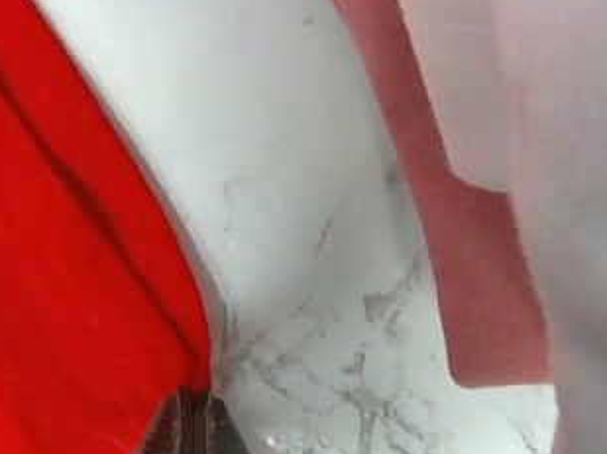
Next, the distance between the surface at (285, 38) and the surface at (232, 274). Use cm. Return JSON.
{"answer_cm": 4.3}
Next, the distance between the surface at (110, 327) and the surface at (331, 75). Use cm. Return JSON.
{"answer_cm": 6.2}
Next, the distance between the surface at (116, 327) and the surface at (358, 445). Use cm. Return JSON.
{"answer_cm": 5.3}
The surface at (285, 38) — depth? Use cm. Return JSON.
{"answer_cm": 13.6}
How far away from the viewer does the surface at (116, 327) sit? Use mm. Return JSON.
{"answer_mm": 145}
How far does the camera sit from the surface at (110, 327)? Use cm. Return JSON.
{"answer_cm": 14.5}
